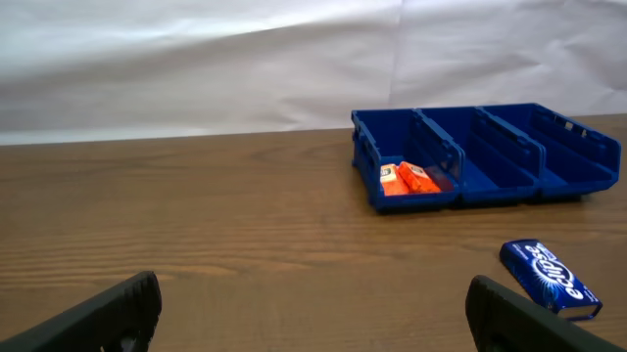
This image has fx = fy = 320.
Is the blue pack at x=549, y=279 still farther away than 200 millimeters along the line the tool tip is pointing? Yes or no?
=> No
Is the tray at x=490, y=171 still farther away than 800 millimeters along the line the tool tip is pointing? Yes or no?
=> No
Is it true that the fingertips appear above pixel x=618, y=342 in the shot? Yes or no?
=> Yes.
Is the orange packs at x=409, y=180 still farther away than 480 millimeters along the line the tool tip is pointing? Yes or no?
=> No
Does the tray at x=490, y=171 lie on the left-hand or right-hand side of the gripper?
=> Hmm, right.
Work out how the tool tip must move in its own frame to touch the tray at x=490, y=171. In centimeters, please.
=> The TCP reaches the tray at x=490, y=171 after a tool-frame translation of 23.7 centimeters right, 11.9 centimeters down and 34.7 centimeters forward.
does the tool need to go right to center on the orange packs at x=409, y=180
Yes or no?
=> Yes
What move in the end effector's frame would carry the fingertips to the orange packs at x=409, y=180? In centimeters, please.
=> The gripper should go 10.8 centimeters right, 10.5 centimeters down and 28.5 centimeters forward.
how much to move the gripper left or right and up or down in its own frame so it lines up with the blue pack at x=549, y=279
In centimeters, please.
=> To line the gripper up with the blue pack at x=549, y=279 in its own frame, it should move 19.9 centimeters right and 12.5 centimeters down.
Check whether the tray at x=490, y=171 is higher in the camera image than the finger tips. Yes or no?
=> Yes.
